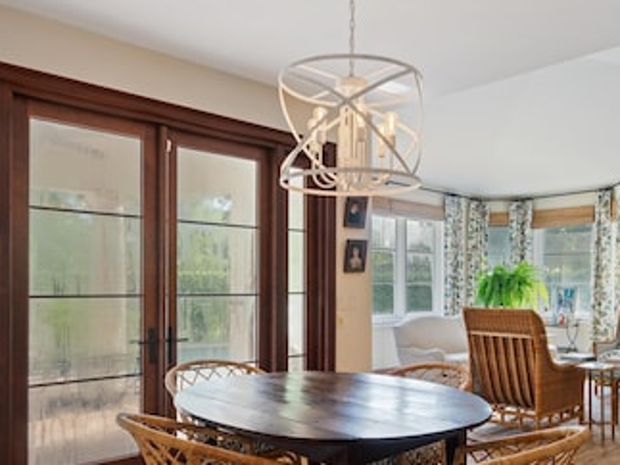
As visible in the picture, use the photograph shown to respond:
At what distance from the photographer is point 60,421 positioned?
3174mm

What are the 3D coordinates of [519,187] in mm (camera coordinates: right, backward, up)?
(2829, -7334, 596)

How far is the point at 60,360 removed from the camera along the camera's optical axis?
3202 mm

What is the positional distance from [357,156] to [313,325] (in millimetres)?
2069

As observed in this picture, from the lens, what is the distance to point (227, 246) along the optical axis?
3822 mm

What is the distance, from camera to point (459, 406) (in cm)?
195

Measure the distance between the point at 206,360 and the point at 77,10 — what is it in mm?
1951

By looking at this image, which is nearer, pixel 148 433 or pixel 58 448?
pixel 148 433

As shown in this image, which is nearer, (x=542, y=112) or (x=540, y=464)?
(x=540, y=464)

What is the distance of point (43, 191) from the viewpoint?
10.6 feet

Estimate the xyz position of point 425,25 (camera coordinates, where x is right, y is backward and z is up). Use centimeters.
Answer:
(62, -301, 107)

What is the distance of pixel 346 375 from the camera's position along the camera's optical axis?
2712 mm

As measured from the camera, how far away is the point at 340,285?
166 inches

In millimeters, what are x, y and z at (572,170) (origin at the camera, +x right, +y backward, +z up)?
(3141, -6437, 737)

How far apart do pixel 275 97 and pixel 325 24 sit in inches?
41.1

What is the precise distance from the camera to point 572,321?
6856 mm

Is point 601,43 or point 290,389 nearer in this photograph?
point 290,389

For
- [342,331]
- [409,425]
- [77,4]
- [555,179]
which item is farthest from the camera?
[555,179]

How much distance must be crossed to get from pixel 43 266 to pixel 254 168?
1.47 m

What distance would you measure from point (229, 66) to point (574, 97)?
10.5ft

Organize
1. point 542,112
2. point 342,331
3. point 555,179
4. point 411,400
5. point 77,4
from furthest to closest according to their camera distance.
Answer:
point 555,179, point 542,112, point 342,331, point 77,4, point 411,400

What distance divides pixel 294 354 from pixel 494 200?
16.6 feet

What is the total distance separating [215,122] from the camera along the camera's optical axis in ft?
12.4
